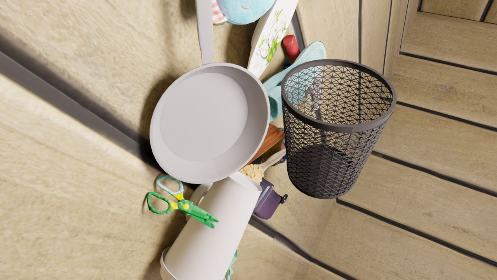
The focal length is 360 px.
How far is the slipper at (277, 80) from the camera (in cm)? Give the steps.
Edges: (324, 49), (269, 120)
Actual span across the line of sight ≈ 21.2 cm
Span in pixels = sqrt((324 - 269)^2 + (120 - 49)^2) = 90 px
Depth = focal length * actual span / span in pixels = 360 * 21.2 / 90 = 84.8 cm
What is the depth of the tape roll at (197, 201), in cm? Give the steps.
Edges: (210, 183), (186, 220)
Actual span across the line of sight ≈ 9.2 cm
Span in pixels = sqrt((210 - 186)^2 + (220 - 183)^2) = 44 px
Depth = focal length * actual span / span in pixels = 360 * 9.2 / 44 = 75.3 cm
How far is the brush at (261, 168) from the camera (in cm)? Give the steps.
Edges: (284, 148), (255, 181)
Actual span across the line of sight ≈ 10.8 cm
Span in pixels = sqrt((284 - 255)^2 + (181 - 148)^2) = 44 px
Depth = focal length * actual span / span in pixels = 360 * 10.8 / 44 = 88.4 cm
